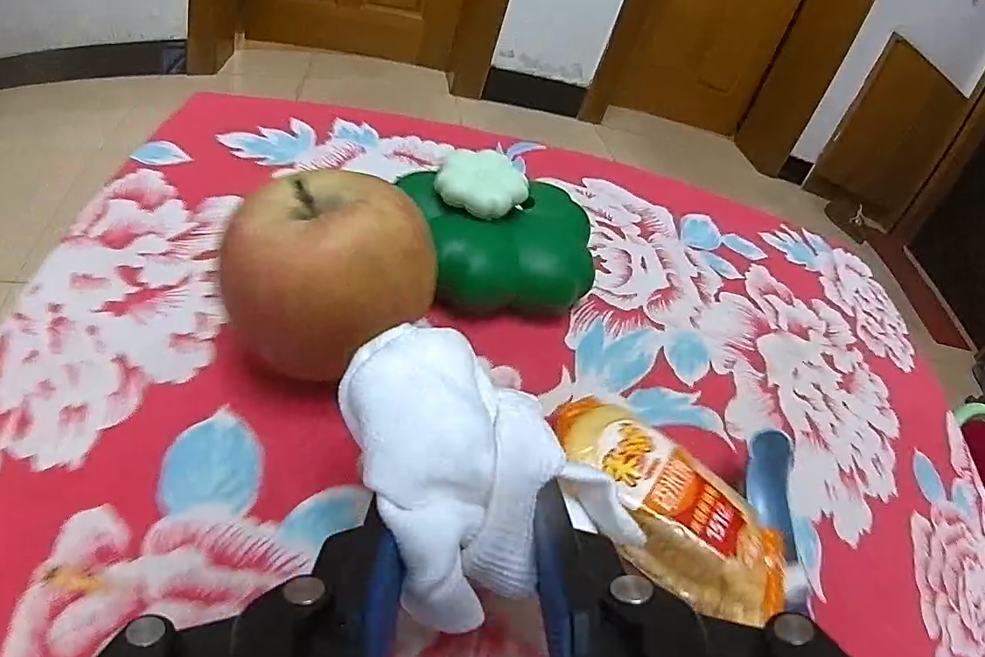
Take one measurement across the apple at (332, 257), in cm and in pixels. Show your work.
Actual size ~ 6.6 cm
Edge pixels: (233, 332), (409, 199)
Size in the image = sqrt((409 - 233)**2 + (332 - 199)**2) = 221 px
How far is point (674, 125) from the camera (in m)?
2.005
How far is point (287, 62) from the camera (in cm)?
156.4
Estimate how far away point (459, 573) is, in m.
0.101
